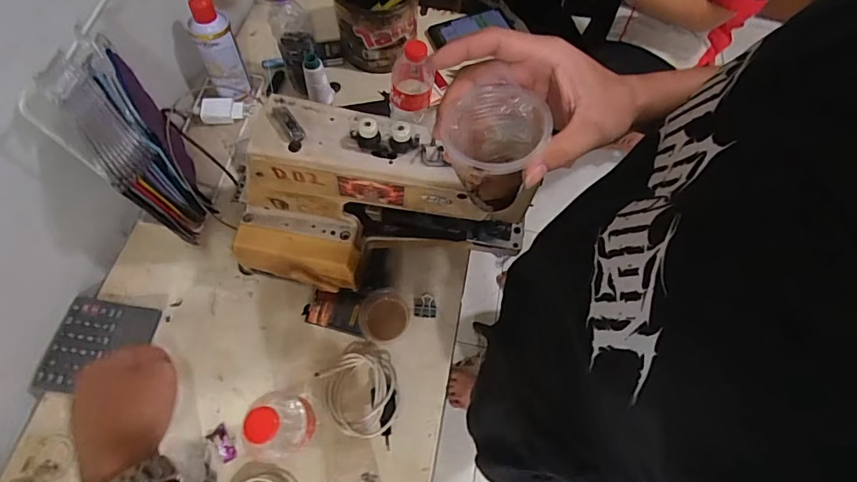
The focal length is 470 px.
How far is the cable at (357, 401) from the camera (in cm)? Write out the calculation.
Endpoints: (358, 343), (358, 438)
Physical size ≈ 13.1 cm
Size in pixels = 438 - 343 = 95 px
Distance = focal length · physical size / size in pixels = 470 · 13.1 / 95 = 64.8 cm
